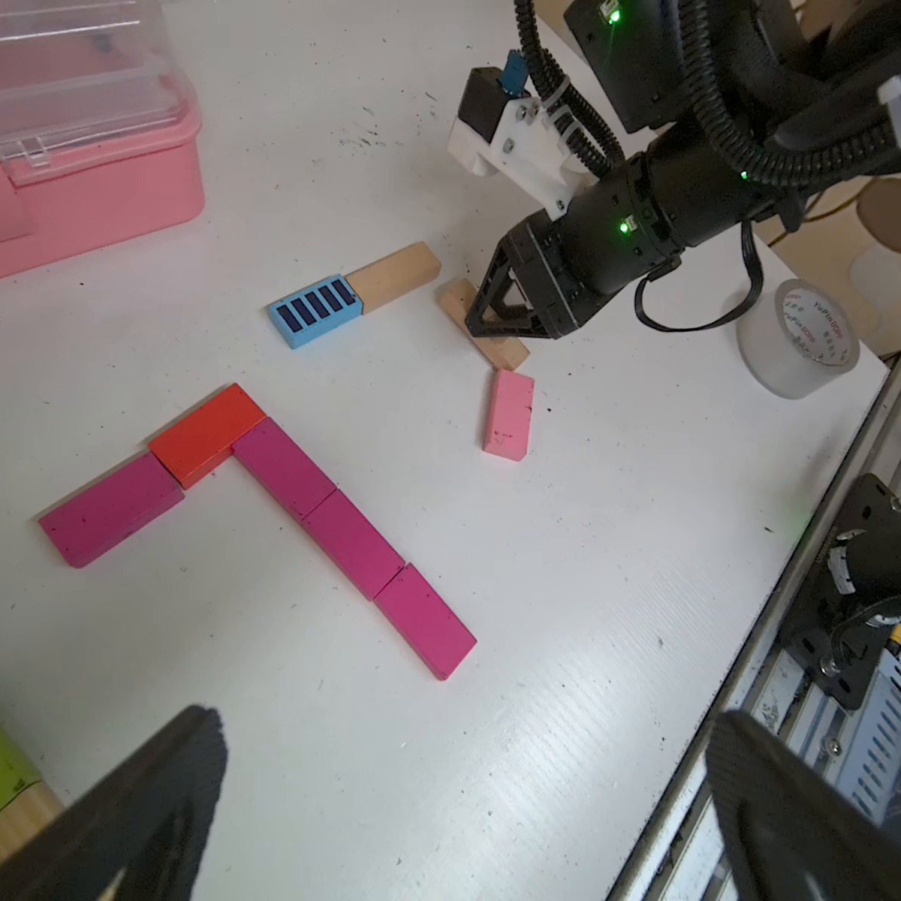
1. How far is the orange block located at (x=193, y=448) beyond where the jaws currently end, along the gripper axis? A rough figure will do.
Estimated 19 cm.
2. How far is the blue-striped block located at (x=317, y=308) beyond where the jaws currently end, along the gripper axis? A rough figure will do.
Estimated 29 cm.
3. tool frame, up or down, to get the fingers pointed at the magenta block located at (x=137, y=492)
It's down.
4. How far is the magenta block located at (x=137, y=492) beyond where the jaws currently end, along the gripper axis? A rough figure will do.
Estimated 17 cm.
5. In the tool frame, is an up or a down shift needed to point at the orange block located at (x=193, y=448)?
Go down.
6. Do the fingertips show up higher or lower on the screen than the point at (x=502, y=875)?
The fingertips are higher in the frame.
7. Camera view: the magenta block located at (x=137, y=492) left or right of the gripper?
left
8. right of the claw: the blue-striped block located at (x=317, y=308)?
No.
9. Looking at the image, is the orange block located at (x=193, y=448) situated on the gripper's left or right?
Should be left.
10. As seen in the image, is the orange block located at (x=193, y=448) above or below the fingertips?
The orange block located at (x=193, y=448) appears above the fingertips in the image.
